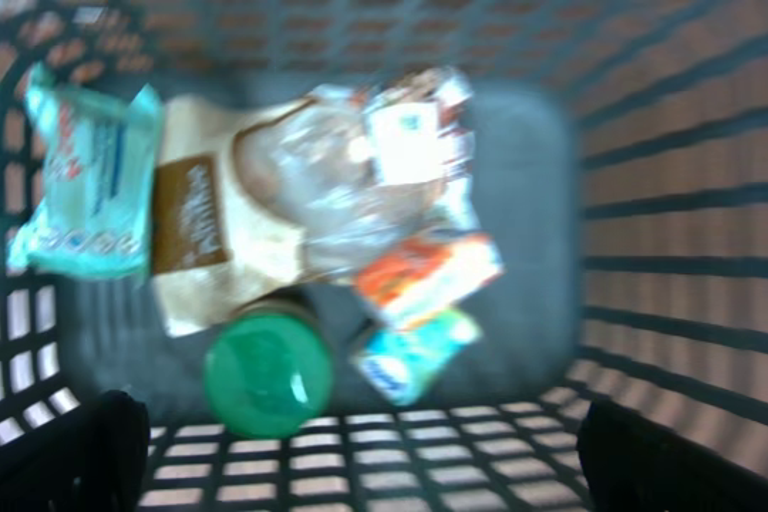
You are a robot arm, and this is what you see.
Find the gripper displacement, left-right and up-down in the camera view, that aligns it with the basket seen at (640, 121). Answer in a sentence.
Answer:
Translate 16.9 cm to the right and 2.4 cm up.
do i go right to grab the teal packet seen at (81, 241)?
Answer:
No.
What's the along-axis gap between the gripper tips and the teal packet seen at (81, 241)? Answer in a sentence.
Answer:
The teal packet seen at (81, 241) is 16.1 cm ahead.
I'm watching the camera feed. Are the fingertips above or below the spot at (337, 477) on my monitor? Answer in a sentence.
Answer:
The fingertips appear above the spot at (337, 477) in the picture.
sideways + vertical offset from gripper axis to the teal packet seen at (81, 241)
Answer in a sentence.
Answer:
To line the gripper up with the teal packet seen at (81, 241) in its own frame, it should move 15.4 cm to the left and 3.2 cm down.
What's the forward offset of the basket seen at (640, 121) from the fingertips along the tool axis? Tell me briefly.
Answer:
21.3 cm ahead.
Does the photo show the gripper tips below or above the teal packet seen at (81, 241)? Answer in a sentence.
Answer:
The gripper tips appear below the teal packet seen at (81, 241) in the photo.
